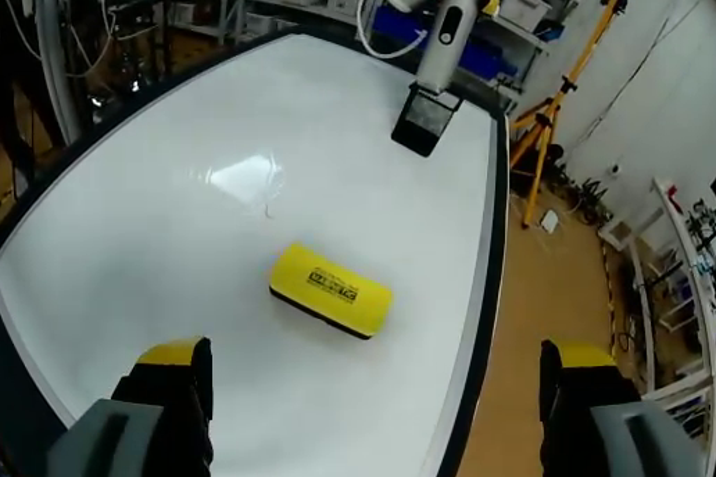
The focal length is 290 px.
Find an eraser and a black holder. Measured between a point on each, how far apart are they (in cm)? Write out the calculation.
Eraser: pixel (329, 289), depth ≈ 25.3 cm
Black holder: pixel (425, 118), depth ≈ 43.0 cm
Difference across the image ≈ 24.6 cm
Depth difference = 43.0 − 25.3 = 17.7 cm
Distance = √(difference across the image² + depth difference²) = √(24.6² + 17.7²) = 30.3 cm
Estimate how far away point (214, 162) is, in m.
0.332
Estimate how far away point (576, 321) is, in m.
1.359
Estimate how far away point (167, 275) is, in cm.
23.2
